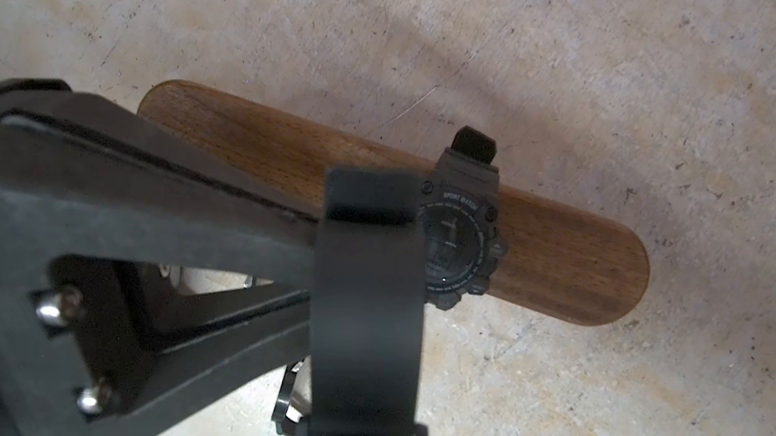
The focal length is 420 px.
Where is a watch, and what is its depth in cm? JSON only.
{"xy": [464, 244], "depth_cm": 18.0}
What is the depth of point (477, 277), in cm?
18.4
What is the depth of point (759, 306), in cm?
26.9
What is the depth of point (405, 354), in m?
0.078
